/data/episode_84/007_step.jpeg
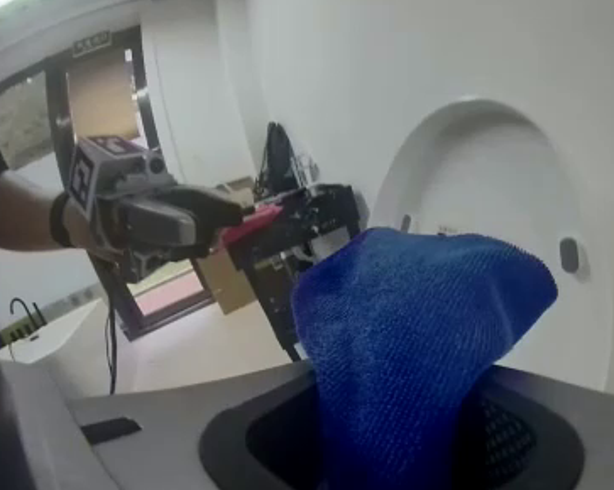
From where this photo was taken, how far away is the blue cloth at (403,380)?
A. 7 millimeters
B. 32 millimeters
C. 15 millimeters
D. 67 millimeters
D
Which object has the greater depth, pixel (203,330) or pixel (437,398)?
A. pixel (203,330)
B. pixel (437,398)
A
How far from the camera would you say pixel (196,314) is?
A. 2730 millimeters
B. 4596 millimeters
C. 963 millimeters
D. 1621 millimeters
A
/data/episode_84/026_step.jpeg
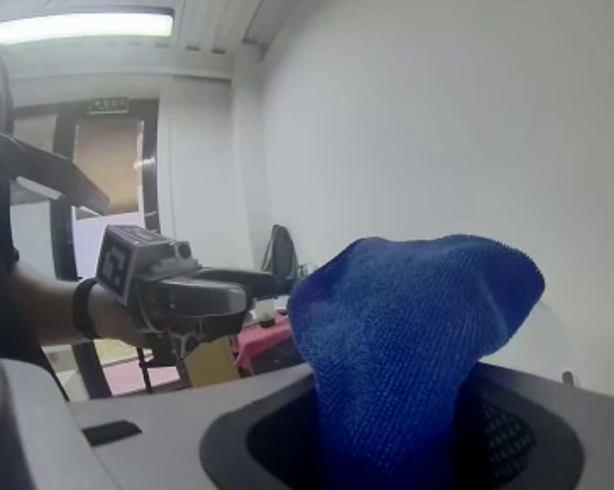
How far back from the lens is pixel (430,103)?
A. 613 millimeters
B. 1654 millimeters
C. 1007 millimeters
A
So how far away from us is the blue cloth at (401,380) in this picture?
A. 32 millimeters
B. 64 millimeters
B
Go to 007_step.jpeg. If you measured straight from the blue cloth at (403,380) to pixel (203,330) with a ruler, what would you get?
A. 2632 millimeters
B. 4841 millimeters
A
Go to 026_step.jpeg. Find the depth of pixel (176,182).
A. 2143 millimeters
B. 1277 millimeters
A
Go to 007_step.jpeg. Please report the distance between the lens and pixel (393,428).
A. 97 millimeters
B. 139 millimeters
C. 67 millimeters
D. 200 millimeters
C
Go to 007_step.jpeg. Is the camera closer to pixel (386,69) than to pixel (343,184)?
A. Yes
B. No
A
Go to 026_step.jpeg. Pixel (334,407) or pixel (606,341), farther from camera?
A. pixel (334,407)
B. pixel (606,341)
B
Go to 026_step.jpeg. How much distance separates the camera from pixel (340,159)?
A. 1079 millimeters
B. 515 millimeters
A
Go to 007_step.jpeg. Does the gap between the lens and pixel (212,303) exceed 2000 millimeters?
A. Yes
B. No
A
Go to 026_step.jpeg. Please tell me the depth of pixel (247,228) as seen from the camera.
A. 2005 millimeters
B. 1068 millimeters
A
